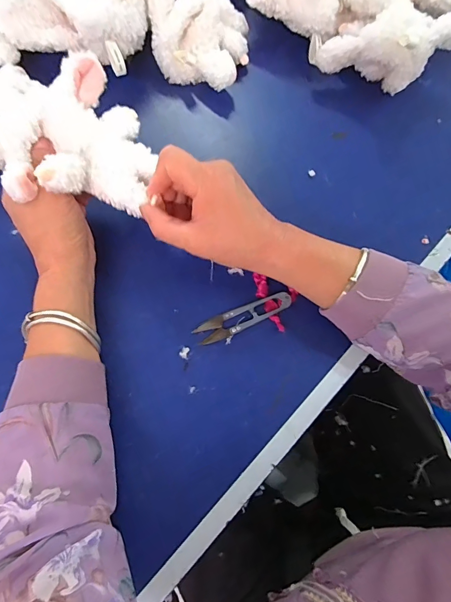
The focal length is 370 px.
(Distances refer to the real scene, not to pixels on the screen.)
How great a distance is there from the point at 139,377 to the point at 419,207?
0.357 meters

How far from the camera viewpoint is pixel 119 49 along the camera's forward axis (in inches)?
15.98

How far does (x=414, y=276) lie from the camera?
33.0 centimetres

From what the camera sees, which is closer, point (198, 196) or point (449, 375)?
point (198, 196)

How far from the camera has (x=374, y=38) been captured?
39.3cm

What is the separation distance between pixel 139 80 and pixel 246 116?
0.134 meters

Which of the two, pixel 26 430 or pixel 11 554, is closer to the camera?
pixel 11 554

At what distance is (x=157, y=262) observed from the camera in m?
0.391

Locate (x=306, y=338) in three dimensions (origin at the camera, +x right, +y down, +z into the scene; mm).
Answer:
(82, 39, 375)

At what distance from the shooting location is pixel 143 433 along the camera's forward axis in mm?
346

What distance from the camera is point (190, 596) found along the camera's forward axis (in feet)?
1.348

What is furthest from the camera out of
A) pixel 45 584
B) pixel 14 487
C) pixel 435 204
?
pixel 435 204

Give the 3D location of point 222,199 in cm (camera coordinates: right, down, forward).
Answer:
(-0.3, -8.0, 29.6)

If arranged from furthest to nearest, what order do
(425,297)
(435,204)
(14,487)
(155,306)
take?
1. (435,204)
2. (155,306)
3. (425,297)
4. (14,487)

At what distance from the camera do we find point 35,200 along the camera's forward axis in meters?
0.313

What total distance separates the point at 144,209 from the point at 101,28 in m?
0.221

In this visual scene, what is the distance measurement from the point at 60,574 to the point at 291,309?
0.925 ft

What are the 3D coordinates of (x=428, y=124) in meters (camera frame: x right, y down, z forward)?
(0.243, -0.210, 0.450)

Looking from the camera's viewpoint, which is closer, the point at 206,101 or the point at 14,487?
the point at 14,487

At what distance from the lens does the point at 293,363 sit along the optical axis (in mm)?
372

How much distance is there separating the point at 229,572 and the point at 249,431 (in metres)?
0.201

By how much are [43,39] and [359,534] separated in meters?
0.652

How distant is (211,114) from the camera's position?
0.443 metres
